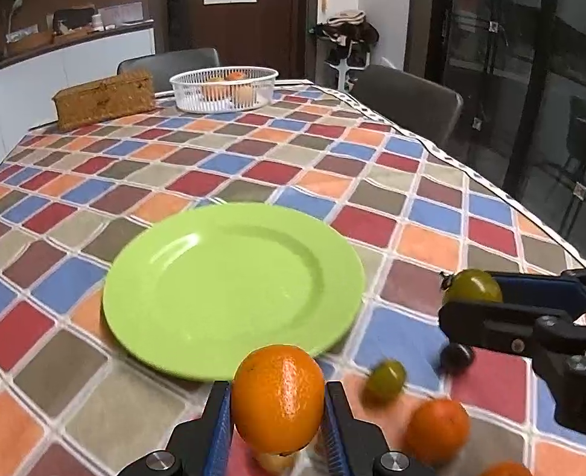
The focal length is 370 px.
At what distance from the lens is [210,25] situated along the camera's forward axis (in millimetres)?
2043

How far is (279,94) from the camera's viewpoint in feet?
3.140

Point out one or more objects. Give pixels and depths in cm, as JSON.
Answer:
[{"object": "tomato", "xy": [474, 286], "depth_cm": 14.0}, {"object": "wicker box", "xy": [103, 99], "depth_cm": 78.5}, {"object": "checkered cloth", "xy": [52, 371], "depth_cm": 23.1}, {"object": "white basket", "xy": [224, 90], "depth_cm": 78.7}, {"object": "empty green plate", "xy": [233, 286], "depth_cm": 31.3}]

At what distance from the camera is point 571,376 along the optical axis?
3.00 inches

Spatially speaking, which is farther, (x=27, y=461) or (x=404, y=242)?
(x=404, y=242)

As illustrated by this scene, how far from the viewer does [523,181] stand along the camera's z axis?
53.02 inches

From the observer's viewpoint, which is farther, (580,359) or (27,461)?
(27,461)

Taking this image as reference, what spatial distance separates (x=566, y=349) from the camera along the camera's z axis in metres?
0.086

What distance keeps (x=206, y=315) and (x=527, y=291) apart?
228mm

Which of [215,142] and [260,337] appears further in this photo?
[215,142]

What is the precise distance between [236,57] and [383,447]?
251.8 cm

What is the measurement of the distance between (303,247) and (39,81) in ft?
6.151

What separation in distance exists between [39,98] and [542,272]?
208.6 centimetres

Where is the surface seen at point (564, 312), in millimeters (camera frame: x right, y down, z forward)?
(95, 21, 102)

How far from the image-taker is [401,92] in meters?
0.784

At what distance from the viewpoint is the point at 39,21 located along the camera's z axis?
4.733 ft

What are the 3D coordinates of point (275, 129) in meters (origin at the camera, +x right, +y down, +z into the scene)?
(-0.032, -0.209, 0.689)

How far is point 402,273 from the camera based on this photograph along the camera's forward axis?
34.5 cm
